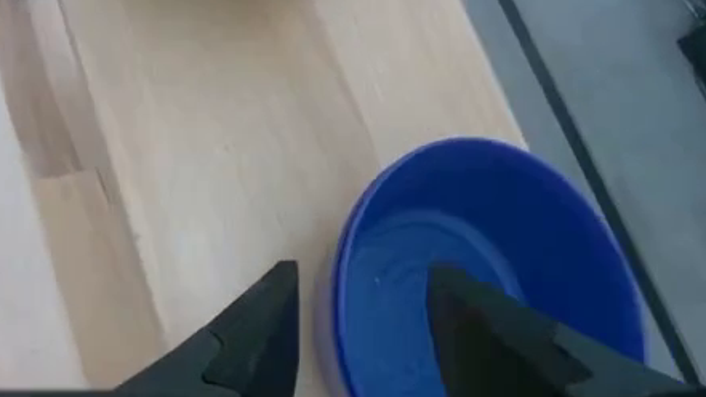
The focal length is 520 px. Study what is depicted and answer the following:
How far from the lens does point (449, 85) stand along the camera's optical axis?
257mm

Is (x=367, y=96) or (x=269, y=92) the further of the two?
(x=367, y=96)

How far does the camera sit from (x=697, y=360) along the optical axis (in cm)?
145.5

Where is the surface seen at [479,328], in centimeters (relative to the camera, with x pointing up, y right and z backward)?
(-2.0, 1.9, -8.1)

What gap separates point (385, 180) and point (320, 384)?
7.5cm

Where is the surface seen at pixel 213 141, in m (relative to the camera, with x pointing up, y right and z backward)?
(0.022, -0.053, -0.194)

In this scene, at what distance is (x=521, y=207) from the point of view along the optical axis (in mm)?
212

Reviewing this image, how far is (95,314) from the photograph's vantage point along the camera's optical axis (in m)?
0.285

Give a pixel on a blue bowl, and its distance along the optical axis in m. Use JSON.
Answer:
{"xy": [553, 250], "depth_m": 0.214}

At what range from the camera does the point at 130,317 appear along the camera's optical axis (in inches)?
11.54

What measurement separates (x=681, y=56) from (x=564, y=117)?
26.71 inches

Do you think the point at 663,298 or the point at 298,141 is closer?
the point at 298,141

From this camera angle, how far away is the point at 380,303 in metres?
0.199

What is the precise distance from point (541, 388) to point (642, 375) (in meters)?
0.012

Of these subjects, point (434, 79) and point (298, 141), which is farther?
point (434, 79)

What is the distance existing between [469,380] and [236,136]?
5.52 inches

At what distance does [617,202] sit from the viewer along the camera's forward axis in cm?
151.0

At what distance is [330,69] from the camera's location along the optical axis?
22.8 cm
